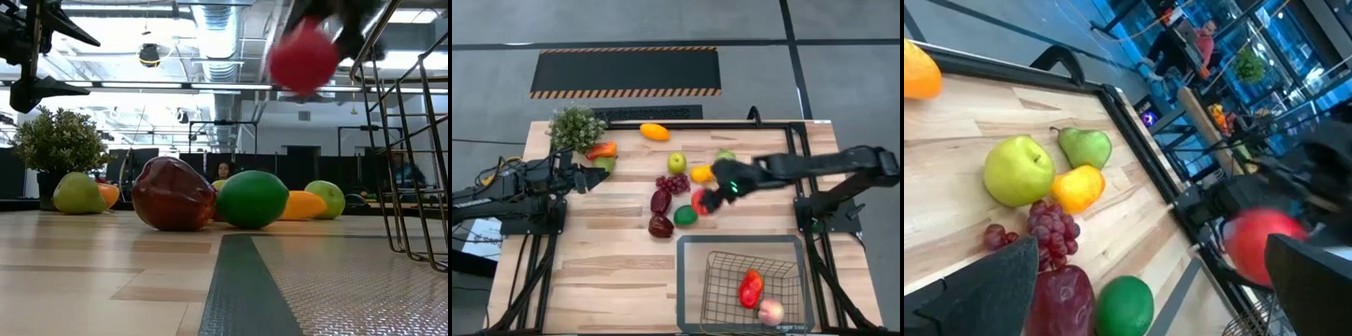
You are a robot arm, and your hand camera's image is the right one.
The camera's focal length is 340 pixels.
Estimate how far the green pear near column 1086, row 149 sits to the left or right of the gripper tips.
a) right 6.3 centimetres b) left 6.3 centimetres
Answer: b
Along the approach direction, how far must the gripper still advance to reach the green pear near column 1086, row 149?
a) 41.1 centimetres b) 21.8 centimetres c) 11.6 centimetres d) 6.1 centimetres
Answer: a
